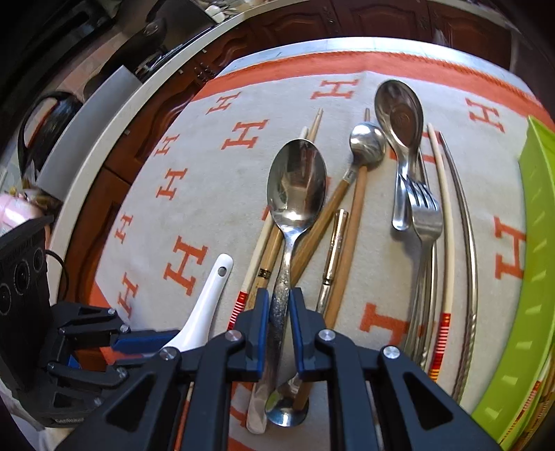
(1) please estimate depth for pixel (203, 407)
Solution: Looks like 1.7 inches.
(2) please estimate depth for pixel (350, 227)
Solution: Looks like 5.0 inches.
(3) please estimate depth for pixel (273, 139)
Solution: Looks like 7.4 inches.
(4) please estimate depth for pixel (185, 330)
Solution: Looks like 5.1 inches.
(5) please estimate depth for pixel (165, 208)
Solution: Looks like 8.7 inches.
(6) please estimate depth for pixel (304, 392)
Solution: Looks like 3.9 inches.
